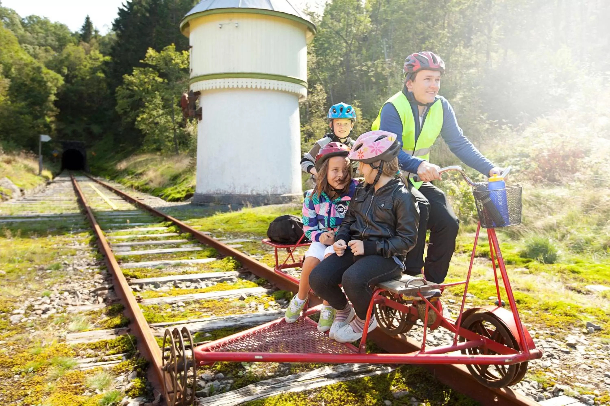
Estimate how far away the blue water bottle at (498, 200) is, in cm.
269.7
